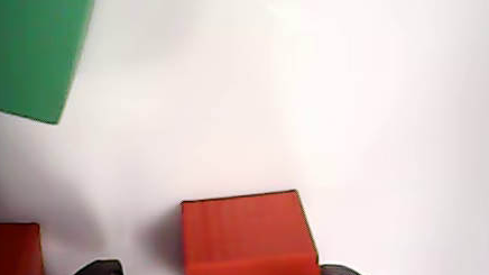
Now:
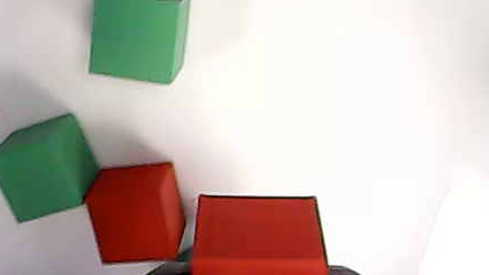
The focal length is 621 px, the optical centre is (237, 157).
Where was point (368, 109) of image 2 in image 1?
[362, 172]
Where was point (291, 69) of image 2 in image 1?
[250, 98]
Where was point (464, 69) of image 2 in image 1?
out of view
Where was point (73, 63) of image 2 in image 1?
out of view
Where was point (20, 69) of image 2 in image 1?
out of view
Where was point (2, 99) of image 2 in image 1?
out of view
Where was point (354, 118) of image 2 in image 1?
[338, 184]
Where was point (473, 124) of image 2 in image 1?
out of view
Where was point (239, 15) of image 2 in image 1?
out of view
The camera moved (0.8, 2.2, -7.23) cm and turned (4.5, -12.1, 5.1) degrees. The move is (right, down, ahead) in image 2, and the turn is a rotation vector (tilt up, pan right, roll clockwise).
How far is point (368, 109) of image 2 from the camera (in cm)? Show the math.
Same point in image 1: (362, 172)
Lens distortion: small
Corrected for the turn = (362, 172) rotated by (-4.5, 12.1, -5.1) degrees = (511, 206)
Parallax in x = 511 - 368 = 143 px
Pixels from centre = 511 - 237 = 274 px
Depth = (focal length × move right - pixels from centre × move ahead) / parallax = (621 × 0.8 - 274 × (-7.23)) / 143 = (496.8 - (-1981.02)) / 143 = 2477.82 / 143 = 17.3 cm
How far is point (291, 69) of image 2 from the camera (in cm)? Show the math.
Same point in image 1: (250, 98)
Lens distortion: small
Corrected for the turn = (250, 98) rotated by (-4.5, 12.1, -5.1) degrees = (380, 139)
Parallax in x = 380 - 291 = 89 px
Pixels from centre = 380 - 237 = 143 px
Depth = (focal length × move right - pixels from centre × move ahead) / parallax = (621 × 0.8 - 143 × (-7.23)) / 89 = (496.8 - (-1033.89)) / 89 = 1530.69 / 89 = 17.2 cm
